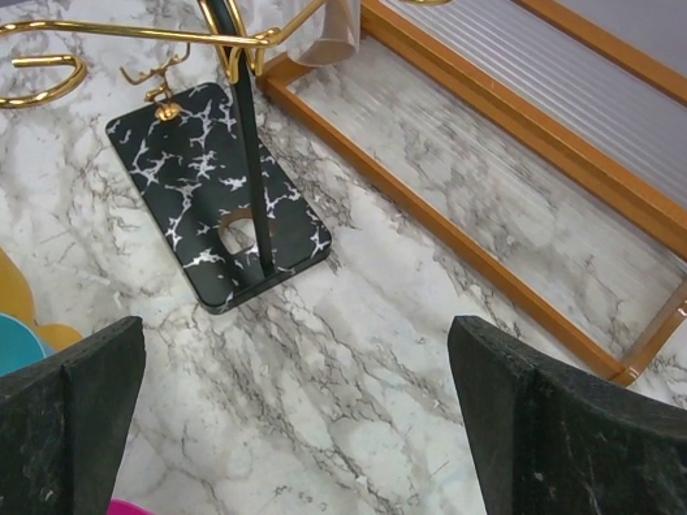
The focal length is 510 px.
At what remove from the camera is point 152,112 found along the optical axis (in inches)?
22.16

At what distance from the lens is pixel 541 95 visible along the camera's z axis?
48.1 centimetres

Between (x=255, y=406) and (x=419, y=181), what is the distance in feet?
0.97

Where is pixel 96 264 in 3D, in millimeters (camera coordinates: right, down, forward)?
(-240, 7, 488)

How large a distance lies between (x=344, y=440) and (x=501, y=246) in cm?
25.3

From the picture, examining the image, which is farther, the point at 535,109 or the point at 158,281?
the point at 158,281

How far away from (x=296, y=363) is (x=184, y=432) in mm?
110

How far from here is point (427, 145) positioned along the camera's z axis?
593mm

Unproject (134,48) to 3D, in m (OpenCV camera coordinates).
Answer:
(-0.266, -0.266, 0.640)

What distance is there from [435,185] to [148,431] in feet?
1.23

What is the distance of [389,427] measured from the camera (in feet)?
1.43

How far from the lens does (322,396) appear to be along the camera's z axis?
443 millimetres

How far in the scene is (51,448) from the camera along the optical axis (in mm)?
92

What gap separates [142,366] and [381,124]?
506 millimetres

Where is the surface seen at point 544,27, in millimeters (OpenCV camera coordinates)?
(187, -214, 485)

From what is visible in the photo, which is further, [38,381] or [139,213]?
[139,213]

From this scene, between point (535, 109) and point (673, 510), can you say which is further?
point (535, 109)

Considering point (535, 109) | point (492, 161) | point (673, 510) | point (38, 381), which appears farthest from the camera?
point (492, 161)

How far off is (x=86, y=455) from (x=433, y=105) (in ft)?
1.93

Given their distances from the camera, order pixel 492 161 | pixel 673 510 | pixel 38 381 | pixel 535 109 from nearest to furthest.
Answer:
pixel 673 510 → pixel 38 381 → pixel 535 109 → pixel 492 161

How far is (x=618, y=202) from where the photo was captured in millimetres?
554

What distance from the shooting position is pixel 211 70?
2.068 feet

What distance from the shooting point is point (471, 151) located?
1.945 feet
